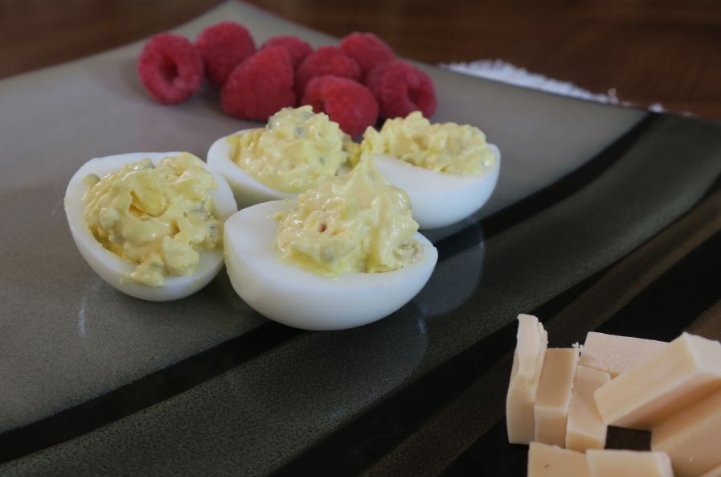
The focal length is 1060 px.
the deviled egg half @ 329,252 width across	3.6 centimeters
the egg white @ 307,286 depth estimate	25.4 centimeters
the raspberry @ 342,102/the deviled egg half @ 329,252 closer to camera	the deviled egg half
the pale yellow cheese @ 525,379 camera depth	23.2 centimeters
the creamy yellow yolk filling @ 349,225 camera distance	25.4 centimeters
